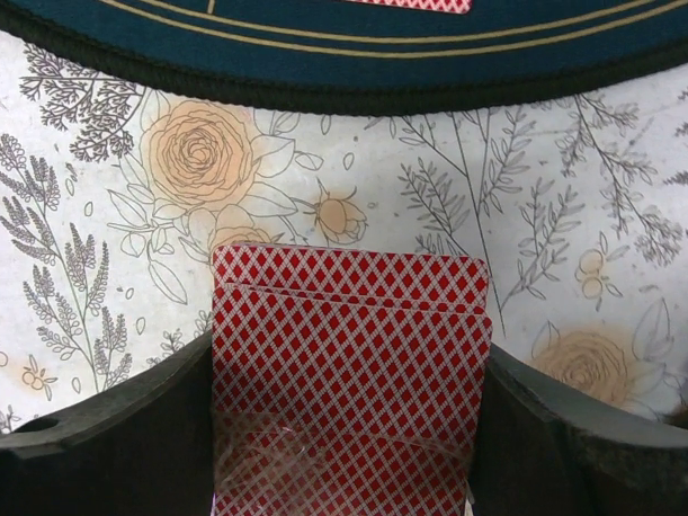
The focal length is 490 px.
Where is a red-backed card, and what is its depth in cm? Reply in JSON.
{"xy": [417, 276], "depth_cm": 10.5}
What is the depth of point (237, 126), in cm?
17.6
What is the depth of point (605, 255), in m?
0.19
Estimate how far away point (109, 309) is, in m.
0.19
